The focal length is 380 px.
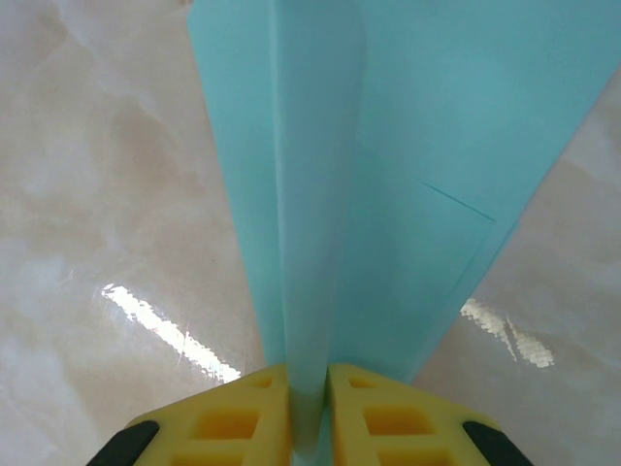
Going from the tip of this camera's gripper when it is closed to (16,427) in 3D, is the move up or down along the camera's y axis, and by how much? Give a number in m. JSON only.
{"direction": "down", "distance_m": 0.019}

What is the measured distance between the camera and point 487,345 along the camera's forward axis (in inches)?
3.57

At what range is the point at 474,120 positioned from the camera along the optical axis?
88mm

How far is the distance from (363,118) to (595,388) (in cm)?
8.3

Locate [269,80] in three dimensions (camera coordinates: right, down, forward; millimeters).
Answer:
(-10, -38, 93)

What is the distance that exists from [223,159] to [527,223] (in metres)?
0.075

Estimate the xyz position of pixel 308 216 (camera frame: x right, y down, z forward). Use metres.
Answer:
(-0.001, -0.005, 0.093)

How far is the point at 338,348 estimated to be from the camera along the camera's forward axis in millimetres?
95

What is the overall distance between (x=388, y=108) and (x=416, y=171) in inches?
0.64

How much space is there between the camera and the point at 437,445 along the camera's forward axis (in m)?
0.057

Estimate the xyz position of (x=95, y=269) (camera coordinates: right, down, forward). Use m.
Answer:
(-0.058, 0.009, 0.102)

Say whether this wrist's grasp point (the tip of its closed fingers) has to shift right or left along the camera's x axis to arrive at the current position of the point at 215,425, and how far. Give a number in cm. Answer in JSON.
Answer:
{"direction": "left", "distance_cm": 1.8}

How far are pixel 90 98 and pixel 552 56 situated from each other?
11.4 centimetres

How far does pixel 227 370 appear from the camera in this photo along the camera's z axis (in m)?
0.099

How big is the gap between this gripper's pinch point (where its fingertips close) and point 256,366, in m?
0.015

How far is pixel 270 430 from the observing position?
2.41 inches

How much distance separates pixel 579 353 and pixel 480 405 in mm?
26

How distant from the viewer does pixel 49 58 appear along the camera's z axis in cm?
10.0

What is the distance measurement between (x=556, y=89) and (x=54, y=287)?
13.5cm

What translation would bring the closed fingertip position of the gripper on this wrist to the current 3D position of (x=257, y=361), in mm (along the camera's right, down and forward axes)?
(-14, -3, 4)

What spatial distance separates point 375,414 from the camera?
7.0 centimetres

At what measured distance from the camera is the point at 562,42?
0.278 ft
